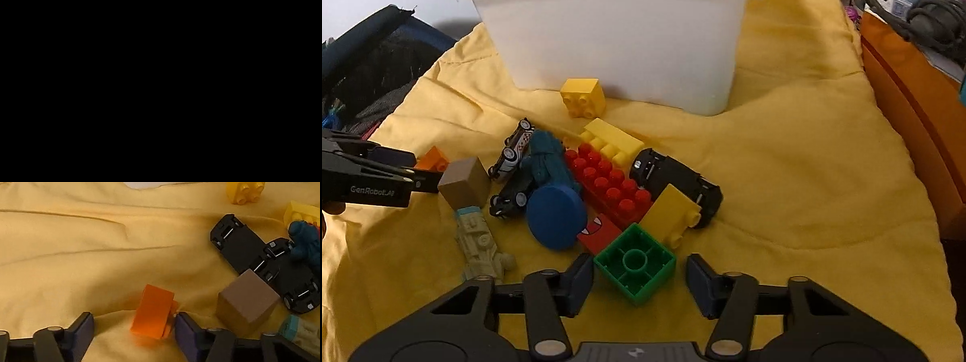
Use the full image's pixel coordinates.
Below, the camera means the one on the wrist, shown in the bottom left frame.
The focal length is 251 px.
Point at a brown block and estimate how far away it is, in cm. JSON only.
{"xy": [247, 302], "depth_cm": 13.8}
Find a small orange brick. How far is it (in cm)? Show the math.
Location: (152, 312)
Endpoints: (145, 338), (163, 288)
Size in pixels = √((163 − 145)² + (338 − 288)²) = 53 px
Actual size ≈ 3.3 cm
Depth = focal length × actual size / size in pixels = 251 × 3.3 / 53 = 15.6 cm
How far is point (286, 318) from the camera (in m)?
0.149
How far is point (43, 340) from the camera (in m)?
0.091
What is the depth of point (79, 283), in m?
0.181
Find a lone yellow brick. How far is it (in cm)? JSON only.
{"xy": [247, 183], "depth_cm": 20.5}
